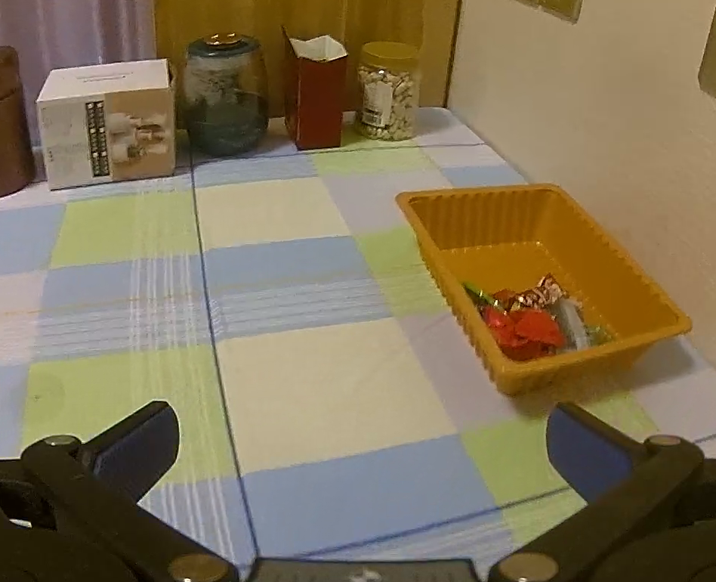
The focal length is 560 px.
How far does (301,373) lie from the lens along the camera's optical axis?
489mm

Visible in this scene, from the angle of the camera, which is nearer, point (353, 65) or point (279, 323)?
point (279, 323)

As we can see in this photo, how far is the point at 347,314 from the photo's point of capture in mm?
553

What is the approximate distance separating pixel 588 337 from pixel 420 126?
1.786 ft

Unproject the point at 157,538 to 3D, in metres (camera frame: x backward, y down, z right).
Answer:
(-0.067, 0.033, -0.027)

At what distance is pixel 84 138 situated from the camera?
67.2 centimetres

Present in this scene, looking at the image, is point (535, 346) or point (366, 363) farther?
point (366, 363)

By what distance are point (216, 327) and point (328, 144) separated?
406 millimetres

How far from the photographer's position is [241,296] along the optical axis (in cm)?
56.6

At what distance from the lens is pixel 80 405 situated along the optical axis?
0.44 m

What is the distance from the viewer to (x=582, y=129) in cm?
66.7

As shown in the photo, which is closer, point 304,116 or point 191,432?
point 191,432

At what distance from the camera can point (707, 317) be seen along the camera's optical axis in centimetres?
51.6

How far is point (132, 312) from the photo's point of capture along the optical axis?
53.3 centimetres

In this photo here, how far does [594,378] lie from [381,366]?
0.20m

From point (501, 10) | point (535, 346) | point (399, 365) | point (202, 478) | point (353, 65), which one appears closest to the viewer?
point (202, 478)

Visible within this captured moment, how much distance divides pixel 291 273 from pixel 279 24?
458 millimetres

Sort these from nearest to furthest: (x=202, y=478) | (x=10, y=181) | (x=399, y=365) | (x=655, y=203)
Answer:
(x=202, y=478) → (x=399, y=365) → (x=655, y=203) → (x=10, y=181)

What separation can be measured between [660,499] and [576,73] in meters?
0.70

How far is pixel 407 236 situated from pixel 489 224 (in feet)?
0.32

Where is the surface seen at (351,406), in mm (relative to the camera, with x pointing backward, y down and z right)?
(-464, 95, -5)

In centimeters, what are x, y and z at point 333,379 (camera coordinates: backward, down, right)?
(-48.7, 7.7, -2.1)

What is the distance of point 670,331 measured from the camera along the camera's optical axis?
17.84 inches
